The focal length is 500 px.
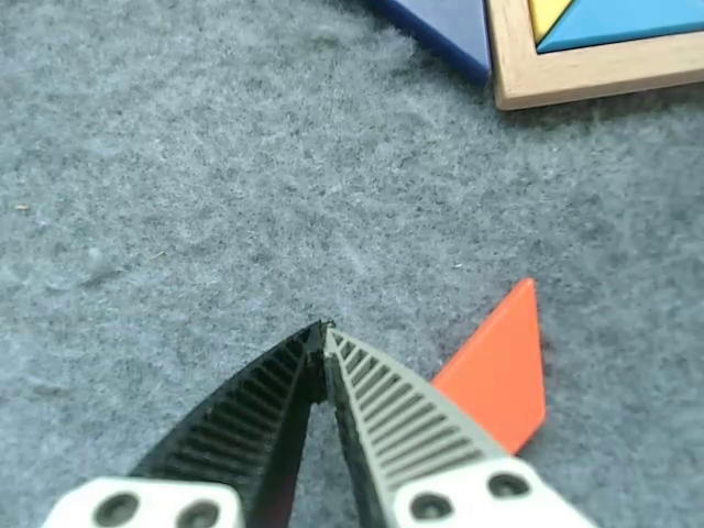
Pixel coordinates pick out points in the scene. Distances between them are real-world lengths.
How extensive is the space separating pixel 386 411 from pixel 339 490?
0.05 meters

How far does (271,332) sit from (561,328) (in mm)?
76

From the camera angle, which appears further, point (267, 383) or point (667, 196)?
point (667, 196)

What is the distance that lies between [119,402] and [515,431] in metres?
0.10

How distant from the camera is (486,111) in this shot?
0.439 feet

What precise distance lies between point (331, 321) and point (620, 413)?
77 millimetres

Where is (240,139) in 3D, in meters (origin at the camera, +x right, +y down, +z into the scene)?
(-0.031, -0.035, 0.137)

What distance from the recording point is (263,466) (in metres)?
0.08

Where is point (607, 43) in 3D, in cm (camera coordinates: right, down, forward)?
(6.4, -5.5, 12.4)

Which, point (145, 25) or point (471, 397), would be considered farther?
point (145, 25)

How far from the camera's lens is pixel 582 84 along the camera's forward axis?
12.4 centimetres

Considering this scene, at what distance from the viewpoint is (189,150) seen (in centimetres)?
13.8

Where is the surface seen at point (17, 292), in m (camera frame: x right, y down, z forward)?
(-0.092, 0.008, 0.138)

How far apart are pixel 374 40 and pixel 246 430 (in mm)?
106

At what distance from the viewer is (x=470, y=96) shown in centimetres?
13.4

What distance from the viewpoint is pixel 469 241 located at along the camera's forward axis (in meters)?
0.13

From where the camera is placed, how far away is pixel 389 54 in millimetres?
136

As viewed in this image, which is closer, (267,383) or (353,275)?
(267,383)

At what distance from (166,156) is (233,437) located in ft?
0.28

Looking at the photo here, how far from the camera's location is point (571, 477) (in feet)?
0.41

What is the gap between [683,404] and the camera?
0.12 metres
